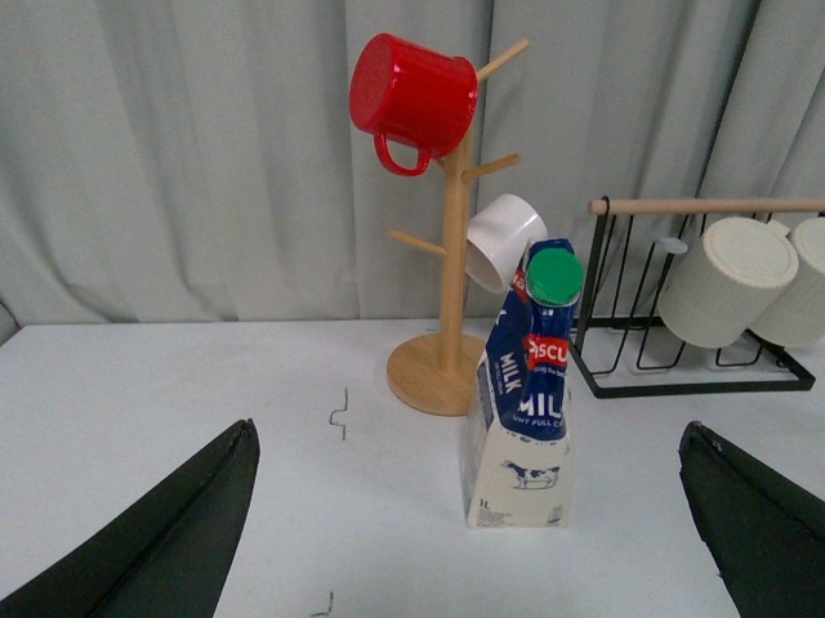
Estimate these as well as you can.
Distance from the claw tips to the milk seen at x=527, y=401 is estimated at 20.3 cm.
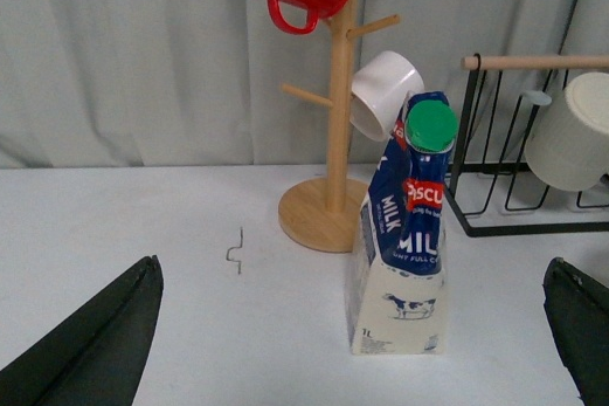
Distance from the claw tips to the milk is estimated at 20.2 cm.
